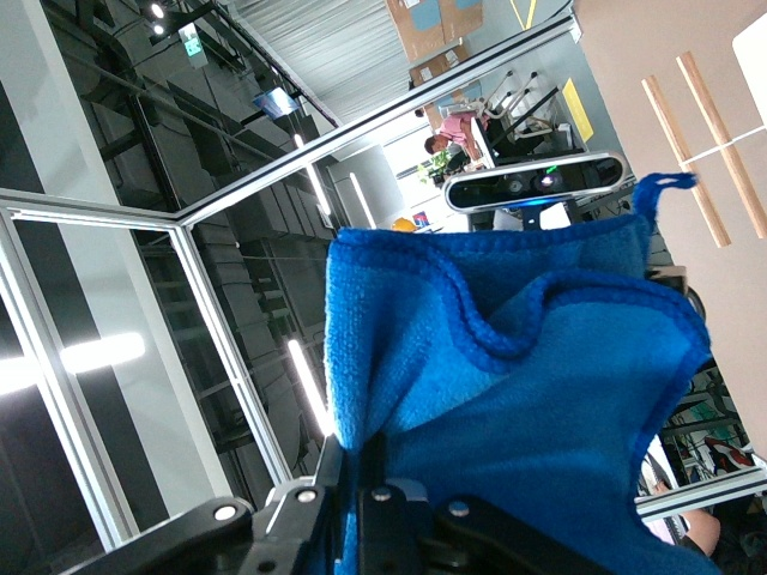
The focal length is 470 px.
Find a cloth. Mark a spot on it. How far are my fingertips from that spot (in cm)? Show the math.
Where the fingertips would meet: pixel (355, 458), depth ≈ 16.4 cm
Cloth: pixel (518, 364), depth ≈ 13.5 cm
Ahead = object depth - fingertip depth = 13.5 - 16.4 = -2.9 cm
Right of the fingertips ≈ 4.9 cm
Down from the fingertips ≈ -3.8 cm
Total distance = sqrt(ahead^2 + right^2 + down^2) = sqrt((-2.9)^2 + 4.9^2 + (-3.8)^2) = 6.8 cm
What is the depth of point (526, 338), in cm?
13.3
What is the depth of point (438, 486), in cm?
14.8
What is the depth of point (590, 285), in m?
0.142
